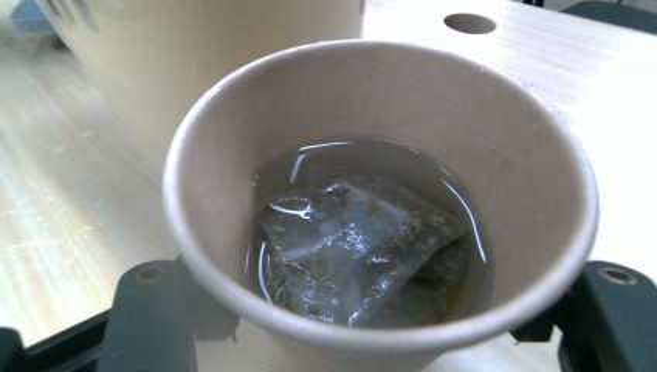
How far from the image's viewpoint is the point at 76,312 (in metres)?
0.142

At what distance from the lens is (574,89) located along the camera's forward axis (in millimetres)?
250

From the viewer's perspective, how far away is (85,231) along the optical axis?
16.9cm

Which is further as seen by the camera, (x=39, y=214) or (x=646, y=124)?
(x=646, y=124)

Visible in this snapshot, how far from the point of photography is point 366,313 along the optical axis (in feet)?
0.267

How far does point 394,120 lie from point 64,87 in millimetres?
277

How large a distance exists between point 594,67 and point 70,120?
1.312 ft

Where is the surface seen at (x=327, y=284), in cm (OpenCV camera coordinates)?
(0.0, 2.5, 8.5)

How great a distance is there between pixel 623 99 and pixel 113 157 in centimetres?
34.8

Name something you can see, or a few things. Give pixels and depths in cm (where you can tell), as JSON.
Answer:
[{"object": "cup", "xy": [364, 99], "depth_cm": 10.9}, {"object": "soaked tea bag", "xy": [357, 239]}]

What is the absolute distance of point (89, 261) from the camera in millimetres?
158

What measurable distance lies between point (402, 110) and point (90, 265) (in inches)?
6.14

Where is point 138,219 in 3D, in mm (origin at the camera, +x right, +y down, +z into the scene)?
(-98, 18, 174)

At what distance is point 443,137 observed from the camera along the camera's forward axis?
0.101m

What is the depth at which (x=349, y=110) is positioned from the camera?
111 mm

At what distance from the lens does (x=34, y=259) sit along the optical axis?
0.522ft

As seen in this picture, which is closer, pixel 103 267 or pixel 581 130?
pixel 103 267

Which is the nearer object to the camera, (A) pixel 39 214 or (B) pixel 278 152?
(B) pixel 278 152
